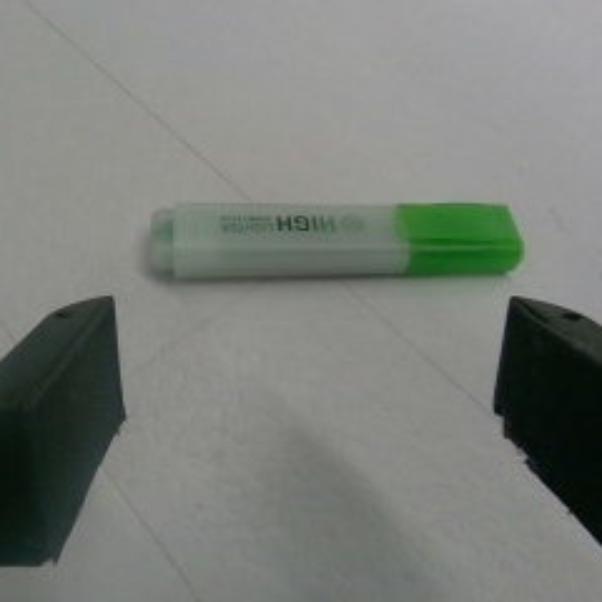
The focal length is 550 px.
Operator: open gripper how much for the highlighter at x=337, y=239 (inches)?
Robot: 0.9 in
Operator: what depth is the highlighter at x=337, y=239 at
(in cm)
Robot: 17.3 cm
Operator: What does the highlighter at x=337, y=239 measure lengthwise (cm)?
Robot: 12.2 cm
